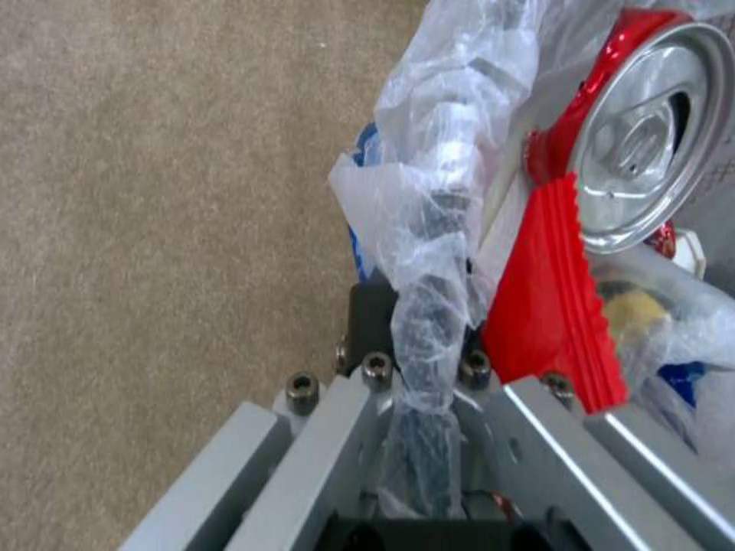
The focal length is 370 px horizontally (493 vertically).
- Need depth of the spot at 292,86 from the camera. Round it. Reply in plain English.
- Depth: 49 cm.
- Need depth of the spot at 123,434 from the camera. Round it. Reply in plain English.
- Depth: 34 cm.
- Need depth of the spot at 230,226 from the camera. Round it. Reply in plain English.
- Depth: 42 cm.
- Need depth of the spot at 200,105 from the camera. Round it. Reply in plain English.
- Depth: 45 cm.
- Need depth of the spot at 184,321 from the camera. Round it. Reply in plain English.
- Depth: 38 cm.
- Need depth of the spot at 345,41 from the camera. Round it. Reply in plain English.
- Depth: 53 cm.
